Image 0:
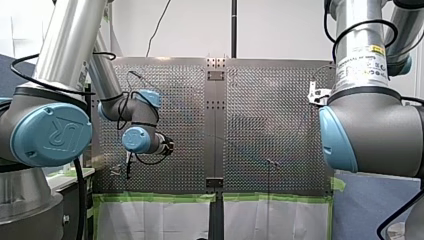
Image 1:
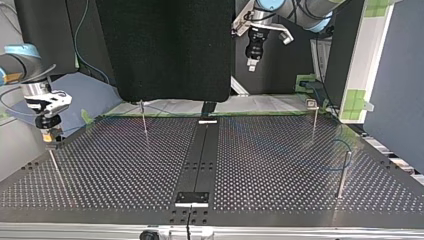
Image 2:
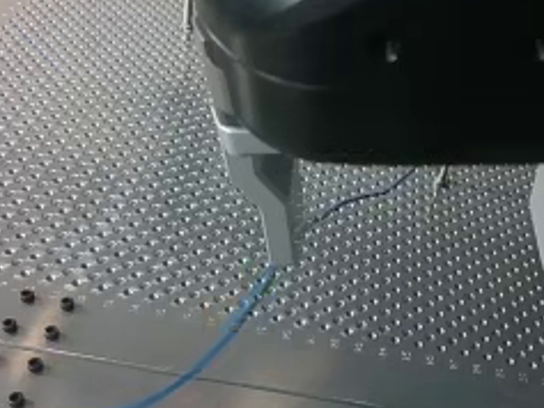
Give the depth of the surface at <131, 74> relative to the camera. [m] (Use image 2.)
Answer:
0.844 metres.
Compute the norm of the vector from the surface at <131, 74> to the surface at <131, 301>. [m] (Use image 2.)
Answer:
0.361 metres.
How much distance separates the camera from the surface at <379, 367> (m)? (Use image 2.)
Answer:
0.544 metres.
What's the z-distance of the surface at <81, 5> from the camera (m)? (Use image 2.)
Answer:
0.963 metres.
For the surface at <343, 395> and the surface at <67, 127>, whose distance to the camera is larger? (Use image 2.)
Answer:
The surface at <67, 127>.
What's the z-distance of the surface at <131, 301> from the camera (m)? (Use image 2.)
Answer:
0.568 metres.
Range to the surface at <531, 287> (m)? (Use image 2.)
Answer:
0.641 metres.
